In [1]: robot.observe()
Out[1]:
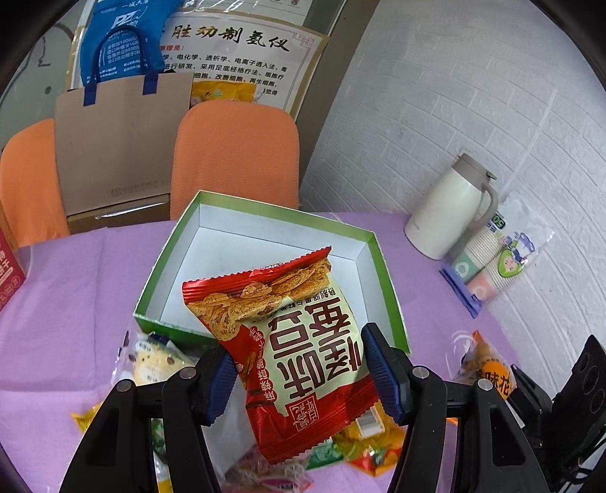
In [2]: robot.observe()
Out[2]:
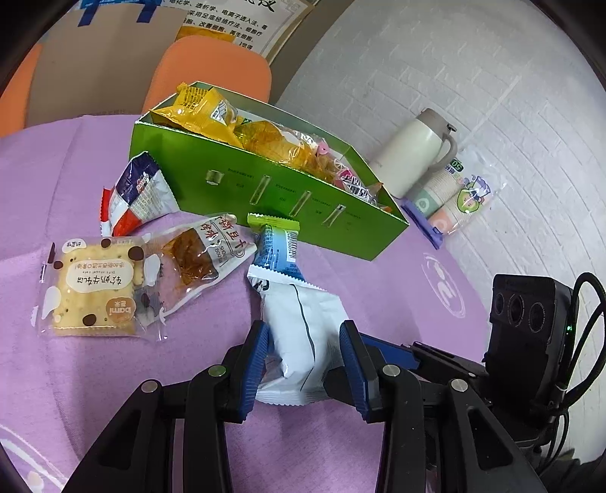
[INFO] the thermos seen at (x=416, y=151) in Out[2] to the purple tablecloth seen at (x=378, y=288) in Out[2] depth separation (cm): 21.5
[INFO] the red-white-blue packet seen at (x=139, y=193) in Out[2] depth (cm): 12.2
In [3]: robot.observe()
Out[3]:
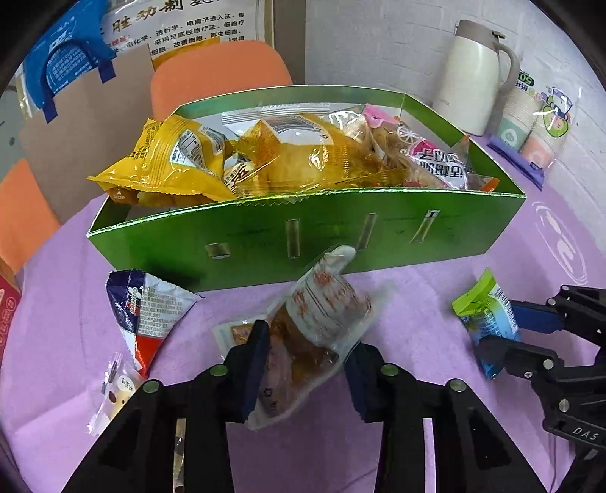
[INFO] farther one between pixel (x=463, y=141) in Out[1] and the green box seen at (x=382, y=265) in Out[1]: pixel (x=463, y=141) in Out[1]
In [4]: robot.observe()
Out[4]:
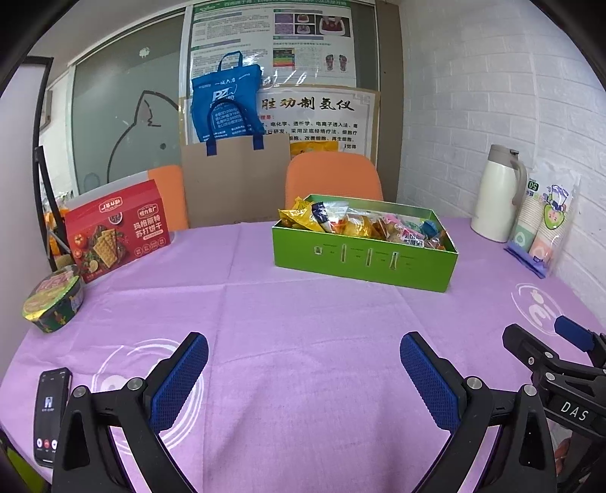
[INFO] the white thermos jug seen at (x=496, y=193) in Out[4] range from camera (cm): 42.7
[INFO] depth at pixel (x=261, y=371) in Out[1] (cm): 9.2
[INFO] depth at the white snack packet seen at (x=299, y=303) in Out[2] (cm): 14.0
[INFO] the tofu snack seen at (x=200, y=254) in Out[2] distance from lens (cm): 13.5
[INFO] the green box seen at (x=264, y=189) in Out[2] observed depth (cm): 17.5
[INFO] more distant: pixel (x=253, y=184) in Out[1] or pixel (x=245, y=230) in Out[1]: pixel (x=253, y=184) in Out[1]
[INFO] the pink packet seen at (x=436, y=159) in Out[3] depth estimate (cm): 11.7
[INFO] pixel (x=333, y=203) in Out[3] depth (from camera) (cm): 9.3
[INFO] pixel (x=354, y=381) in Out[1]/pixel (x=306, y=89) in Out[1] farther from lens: pixel (x=306, y=89) in Out[1]
